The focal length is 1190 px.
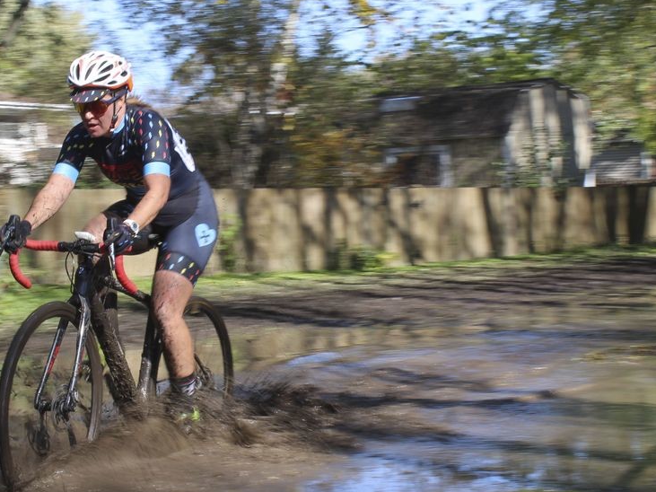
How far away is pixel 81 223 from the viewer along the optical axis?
53.6 ft

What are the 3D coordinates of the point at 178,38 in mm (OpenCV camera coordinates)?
(-2505, -3469, 19898)

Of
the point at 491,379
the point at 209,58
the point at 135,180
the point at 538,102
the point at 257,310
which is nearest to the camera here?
the point at 135,180

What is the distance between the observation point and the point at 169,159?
603 centimetres

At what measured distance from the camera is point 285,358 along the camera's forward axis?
9905 mm

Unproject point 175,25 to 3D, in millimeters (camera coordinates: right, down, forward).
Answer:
(-2548, -3675, 19888)

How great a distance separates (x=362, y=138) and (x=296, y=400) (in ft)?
49.3

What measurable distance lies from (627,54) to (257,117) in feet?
75.8

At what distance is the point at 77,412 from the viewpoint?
5.82 meters

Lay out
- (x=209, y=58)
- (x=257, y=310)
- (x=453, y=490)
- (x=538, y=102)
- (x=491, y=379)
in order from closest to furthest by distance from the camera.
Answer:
(x=453, y=490), (x=491, y=379), (x=257, y=310), (x=209, y=58), (x=538, y=102)

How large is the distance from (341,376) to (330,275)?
33.9 feet

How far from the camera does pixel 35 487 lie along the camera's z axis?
5.36m

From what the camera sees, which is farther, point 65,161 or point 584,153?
point 584,153

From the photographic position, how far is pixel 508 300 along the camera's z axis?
15.2 metres

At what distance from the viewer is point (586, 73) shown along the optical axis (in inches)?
1701

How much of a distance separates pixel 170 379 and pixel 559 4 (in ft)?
109

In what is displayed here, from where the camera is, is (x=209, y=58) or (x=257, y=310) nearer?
(x=257, y=310)

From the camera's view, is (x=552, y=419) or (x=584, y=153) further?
(x=584, y=153)

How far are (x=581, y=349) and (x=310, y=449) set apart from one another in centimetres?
440

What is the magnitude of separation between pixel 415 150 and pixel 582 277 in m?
15.0

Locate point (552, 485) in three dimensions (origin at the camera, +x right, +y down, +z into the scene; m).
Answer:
(1.00, 1.07, 5.36)

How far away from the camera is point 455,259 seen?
77.6ft

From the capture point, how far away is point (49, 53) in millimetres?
20770
